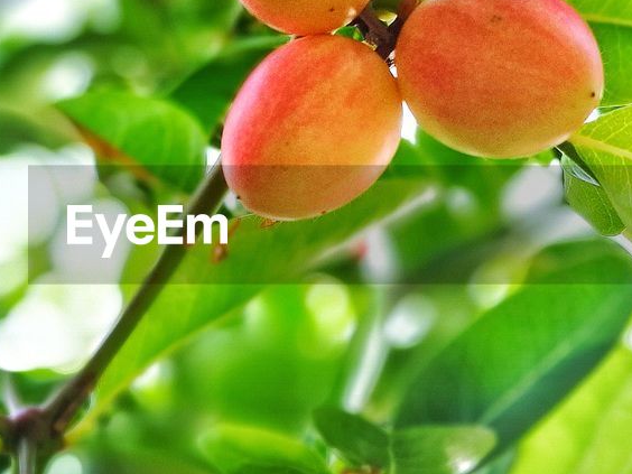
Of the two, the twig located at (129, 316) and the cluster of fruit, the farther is the twig.
